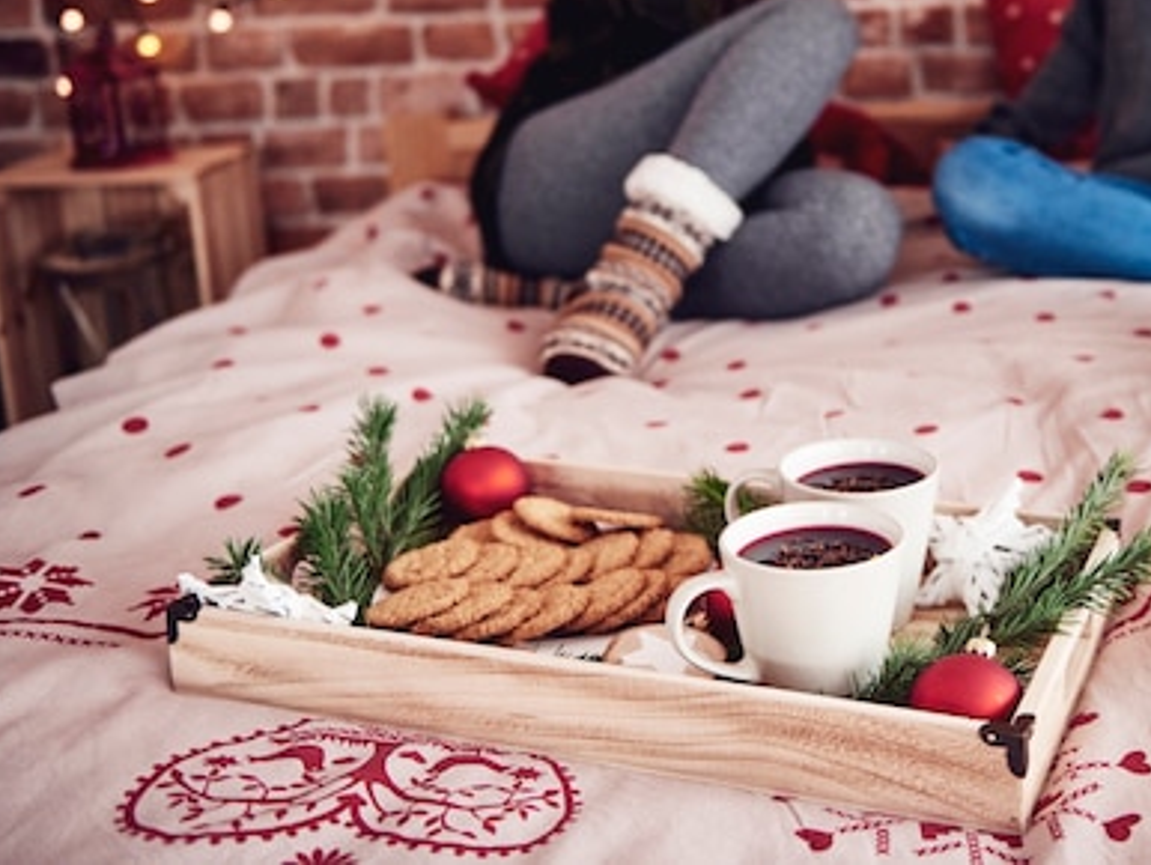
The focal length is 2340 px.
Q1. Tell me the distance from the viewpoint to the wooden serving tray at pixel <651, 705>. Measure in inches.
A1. 40.9 inches

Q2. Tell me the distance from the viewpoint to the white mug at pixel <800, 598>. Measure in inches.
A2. 40.4 inches

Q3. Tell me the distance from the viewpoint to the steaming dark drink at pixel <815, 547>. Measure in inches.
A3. 42.5 inches

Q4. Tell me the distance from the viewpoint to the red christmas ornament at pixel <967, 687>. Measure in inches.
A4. 40.1 inches

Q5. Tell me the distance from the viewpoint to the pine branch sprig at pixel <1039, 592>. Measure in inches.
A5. 44.3 inches

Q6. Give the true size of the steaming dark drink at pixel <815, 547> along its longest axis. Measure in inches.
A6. 2.7 inches

